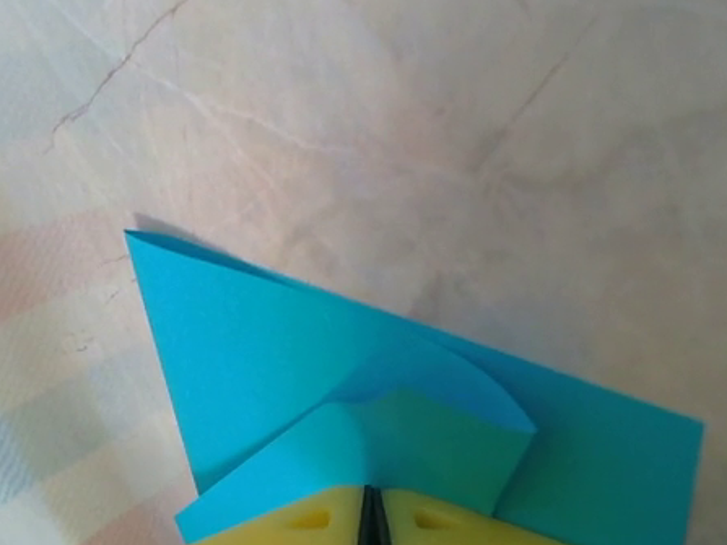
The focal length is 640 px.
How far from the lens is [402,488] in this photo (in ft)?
0.280

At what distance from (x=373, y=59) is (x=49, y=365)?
163mm

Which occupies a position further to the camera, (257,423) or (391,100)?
(257,423)

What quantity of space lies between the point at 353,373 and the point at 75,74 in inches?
2.76

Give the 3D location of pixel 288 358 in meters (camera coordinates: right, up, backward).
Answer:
(-0.011, -0.013, -0.093)

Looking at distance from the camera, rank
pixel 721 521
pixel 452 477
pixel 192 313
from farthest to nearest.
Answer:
1. pixel 192 313
2. pixel 452 477
3. pixel 721 521

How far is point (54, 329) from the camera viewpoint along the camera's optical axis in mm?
171

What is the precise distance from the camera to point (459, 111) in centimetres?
5.9

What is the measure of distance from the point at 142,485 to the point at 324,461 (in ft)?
0.317

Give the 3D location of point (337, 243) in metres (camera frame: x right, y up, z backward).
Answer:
(-0.003, 0.004, -0.078)

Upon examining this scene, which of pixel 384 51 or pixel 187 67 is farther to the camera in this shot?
pixel 187 67

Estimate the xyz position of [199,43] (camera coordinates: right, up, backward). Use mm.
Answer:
(-21, 29, -81)

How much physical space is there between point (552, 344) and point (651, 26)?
0.030 meters

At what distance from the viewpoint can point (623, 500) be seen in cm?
6.3

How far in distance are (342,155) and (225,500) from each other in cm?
8.2

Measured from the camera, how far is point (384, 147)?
0.220 ft

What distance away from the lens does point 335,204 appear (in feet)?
0.248

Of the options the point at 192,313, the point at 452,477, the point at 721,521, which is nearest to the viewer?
the point at 721,521

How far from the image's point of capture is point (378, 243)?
0.073m

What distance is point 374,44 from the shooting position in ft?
0.206

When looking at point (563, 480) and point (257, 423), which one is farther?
point (257, 423)

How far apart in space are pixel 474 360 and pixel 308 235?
1.04 inches

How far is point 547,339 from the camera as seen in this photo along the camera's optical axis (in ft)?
0.204
